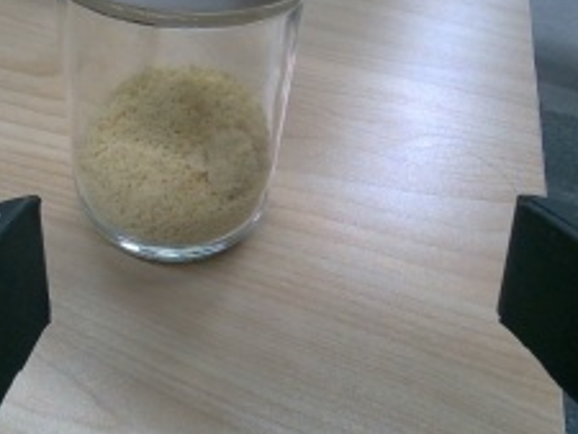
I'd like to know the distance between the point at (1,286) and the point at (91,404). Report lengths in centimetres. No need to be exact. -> 7 cm.
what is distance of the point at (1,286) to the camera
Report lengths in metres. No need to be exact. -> 0.08 m.
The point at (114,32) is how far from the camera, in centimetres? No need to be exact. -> 11 cm.
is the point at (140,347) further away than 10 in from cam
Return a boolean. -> False
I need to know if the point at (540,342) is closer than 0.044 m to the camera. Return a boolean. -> False
